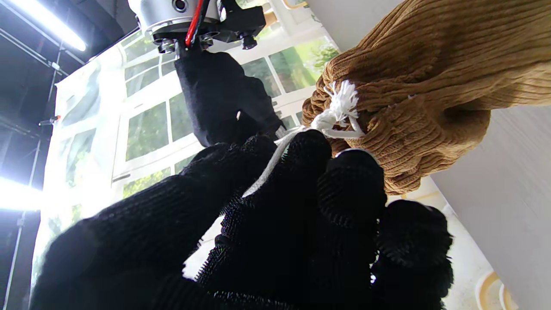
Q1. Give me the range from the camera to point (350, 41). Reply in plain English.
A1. Somewhere near 0.60 metres.

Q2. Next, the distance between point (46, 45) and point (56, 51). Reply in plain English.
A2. They're about 0.12 metres apart.

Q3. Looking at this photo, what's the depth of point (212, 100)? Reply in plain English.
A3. Its depth is about 0.22 metres.

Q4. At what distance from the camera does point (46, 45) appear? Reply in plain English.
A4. Depth: 2.55 metres.

